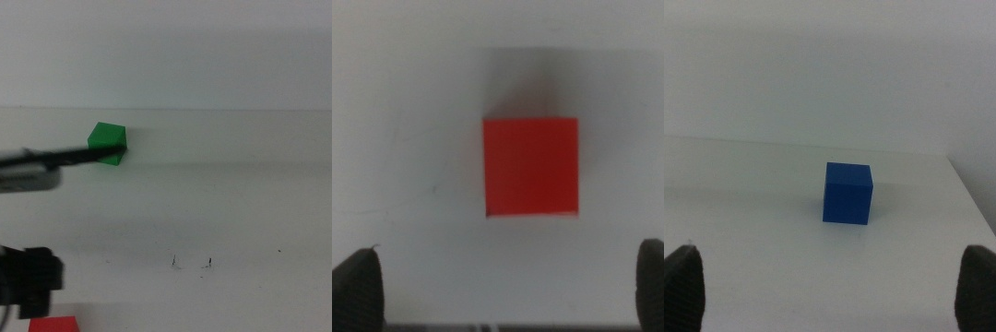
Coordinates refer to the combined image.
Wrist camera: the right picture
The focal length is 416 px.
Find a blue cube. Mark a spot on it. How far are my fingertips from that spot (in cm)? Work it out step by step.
Where the fingertips would meet: pixel (832, 276), depth: about 11.9 cm
Blue cube: pixel (847, 193), depth: about 44.1 cm
Forward = object depth - fingertip depth = 44.1 - 11.9 = 32.2 cm
Right of the fingertips: about 3.5 cm
Down from the fingertips: about -0.2 cm
Total distance = sqrt(forward^2 + right^2 + down^2) = sqrt(32.2^2 + 3.5^2 + (-0.2)^2) = 32.4 cm
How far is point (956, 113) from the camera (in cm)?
62.9
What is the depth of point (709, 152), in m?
0.60
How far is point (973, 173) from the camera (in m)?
0.67
